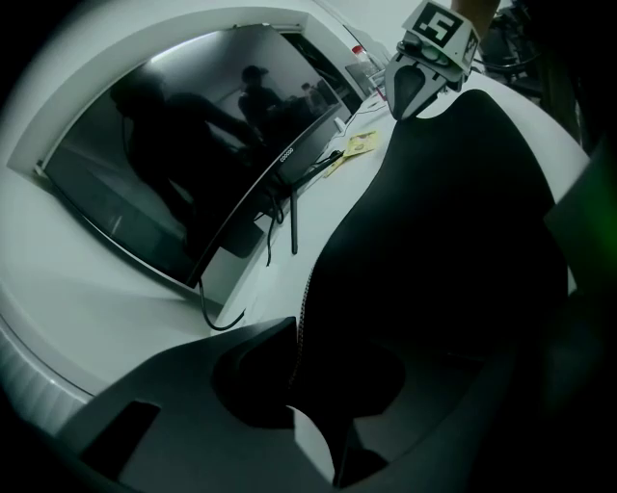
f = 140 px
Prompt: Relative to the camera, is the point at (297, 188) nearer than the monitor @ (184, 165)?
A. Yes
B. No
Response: B.

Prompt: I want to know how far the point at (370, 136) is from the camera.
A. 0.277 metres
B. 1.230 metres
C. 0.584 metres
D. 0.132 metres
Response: A.

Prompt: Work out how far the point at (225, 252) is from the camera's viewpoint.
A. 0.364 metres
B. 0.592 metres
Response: A.

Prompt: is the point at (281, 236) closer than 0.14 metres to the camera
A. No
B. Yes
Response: A.

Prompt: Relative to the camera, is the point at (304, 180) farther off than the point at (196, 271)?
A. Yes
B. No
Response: A.

